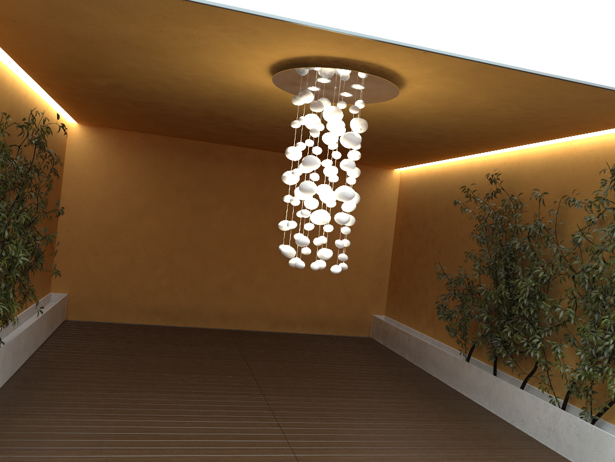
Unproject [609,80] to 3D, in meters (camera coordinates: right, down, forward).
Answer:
(2.10, -1.04, 3.69)

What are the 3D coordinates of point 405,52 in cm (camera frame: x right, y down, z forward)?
(63, -115, 342)

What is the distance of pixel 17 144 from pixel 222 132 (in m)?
2.70

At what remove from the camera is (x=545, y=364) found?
5.19 metres

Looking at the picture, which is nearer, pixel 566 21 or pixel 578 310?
pixel 566 21

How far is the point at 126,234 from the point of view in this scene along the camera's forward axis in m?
8.34

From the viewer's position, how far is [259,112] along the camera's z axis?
19.0 ft

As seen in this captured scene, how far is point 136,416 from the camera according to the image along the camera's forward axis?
183 inches

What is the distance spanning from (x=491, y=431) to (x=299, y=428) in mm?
1955

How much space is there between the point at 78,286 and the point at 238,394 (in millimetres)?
3948

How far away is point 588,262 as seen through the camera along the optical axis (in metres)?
4.99

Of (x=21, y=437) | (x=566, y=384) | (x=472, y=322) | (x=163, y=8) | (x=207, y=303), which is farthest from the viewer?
(x=207, y=303)

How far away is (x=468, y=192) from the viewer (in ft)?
23.8

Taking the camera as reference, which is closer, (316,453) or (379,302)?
(316,453)

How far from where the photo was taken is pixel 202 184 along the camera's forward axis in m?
8.61

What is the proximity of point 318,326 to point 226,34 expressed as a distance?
647cm

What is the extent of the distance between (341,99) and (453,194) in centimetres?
364

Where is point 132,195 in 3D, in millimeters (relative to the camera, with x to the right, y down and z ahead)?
(-2744, -551, 8348)

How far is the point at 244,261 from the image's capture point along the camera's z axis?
8830 millimetres

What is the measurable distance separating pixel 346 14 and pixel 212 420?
11.6 feet

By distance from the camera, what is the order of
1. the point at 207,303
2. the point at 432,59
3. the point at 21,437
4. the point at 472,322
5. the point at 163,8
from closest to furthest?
the point at 163,8 → the point at 432,59 → the point at 21,437 → the point at 472,322 → the point at 207,303

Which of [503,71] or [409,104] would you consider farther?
[409,104]

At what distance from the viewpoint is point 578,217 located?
5286 mm
